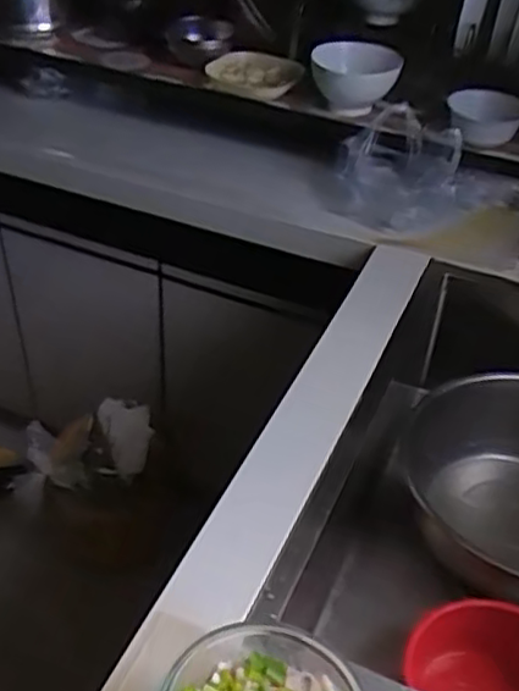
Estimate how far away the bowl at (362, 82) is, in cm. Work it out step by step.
Edges: (310, 65), (403, 65)
Real span: about 13.5 cm
Span in the image = 403 - 310 = 93 px
Focal length: about 740 px
Distance = focal length * real span / span in the image = 740 * 13.5 / 93 = 107.4 cm
